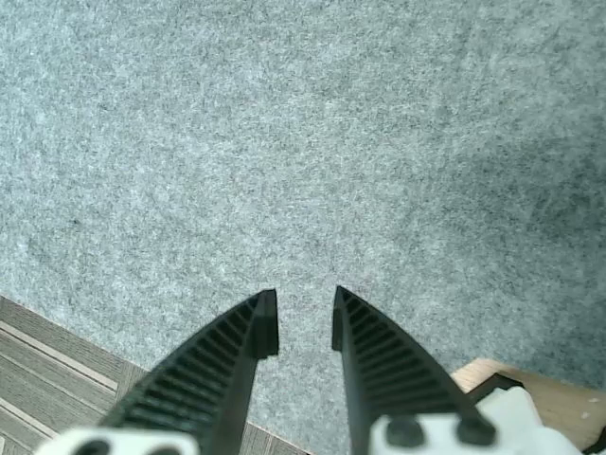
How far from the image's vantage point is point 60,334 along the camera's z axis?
121.0 cm

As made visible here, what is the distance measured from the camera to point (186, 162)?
267mm

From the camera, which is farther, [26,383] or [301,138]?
[26,383]

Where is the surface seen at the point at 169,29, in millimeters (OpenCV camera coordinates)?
(-82, -124, 267)

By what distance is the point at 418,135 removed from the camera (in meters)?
0.22

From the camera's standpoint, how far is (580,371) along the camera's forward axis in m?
0.20

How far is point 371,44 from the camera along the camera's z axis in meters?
0.23

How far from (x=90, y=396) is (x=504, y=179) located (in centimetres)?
127.4

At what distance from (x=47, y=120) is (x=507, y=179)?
30.0cm

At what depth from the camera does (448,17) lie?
0.21 meters

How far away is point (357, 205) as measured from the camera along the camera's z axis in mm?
232

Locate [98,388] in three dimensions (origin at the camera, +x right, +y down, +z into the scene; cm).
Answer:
(-54.8, 43.1, 116.2)

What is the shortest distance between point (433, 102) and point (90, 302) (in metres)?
0.26

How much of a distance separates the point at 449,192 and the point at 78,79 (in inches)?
10.00

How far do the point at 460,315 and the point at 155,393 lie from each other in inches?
6.68

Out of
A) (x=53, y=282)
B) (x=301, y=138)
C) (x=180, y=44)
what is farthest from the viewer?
(x=53, y=282)

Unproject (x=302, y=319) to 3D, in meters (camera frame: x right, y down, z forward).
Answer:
(0.001, 0.053, 0.247)

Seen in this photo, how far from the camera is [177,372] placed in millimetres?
91

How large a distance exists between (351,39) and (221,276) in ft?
0.51

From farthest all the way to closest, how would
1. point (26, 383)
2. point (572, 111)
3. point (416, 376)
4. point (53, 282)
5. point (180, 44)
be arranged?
point (26, 383) > point (53, 282) > point (180, 44) > point (572, 111) > point (416, 376)

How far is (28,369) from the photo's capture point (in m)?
1.26

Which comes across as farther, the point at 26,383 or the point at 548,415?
the point at 26,383

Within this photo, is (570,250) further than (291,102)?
No
